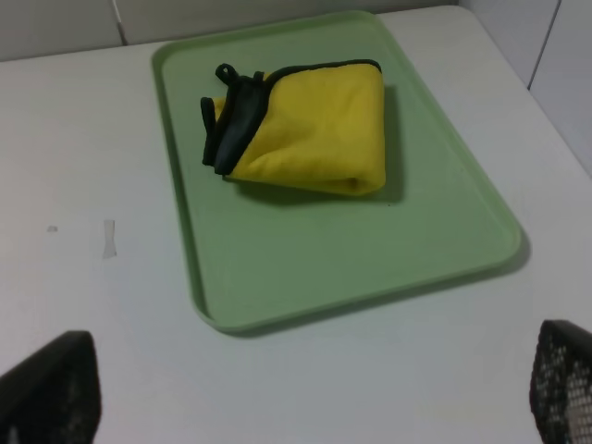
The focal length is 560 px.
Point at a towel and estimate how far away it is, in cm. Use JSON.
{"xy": [310, 129], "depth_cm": 50.3}
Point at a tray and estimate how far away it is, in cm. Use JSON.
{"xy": [351, 260], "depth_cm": 45.9}
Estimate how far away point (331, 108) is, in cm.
52.3
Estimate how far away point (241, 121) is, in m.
0.487
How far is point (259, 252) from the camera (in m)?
0.464
